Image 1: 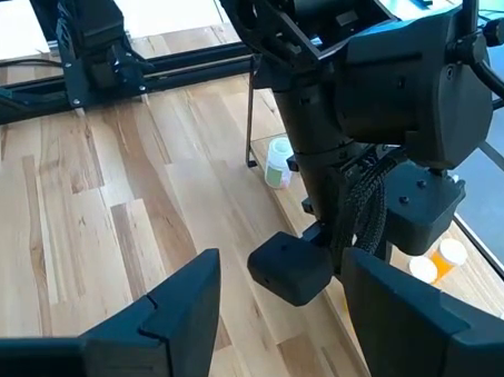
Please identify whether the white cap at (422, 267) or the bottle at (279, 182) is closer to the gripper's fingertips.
the white cap

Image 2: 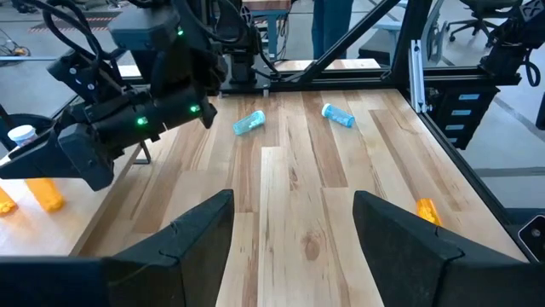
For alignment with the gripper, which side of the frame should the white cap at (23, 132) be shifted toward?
right

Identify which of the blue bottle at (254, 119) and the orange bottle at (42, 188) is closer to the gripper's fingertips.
the orange bottle

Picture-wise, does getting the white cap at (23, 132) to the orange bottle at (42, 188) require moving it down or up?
down

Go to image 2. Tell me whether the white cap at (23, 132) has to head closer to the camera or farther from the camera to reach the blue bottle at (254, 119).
farther

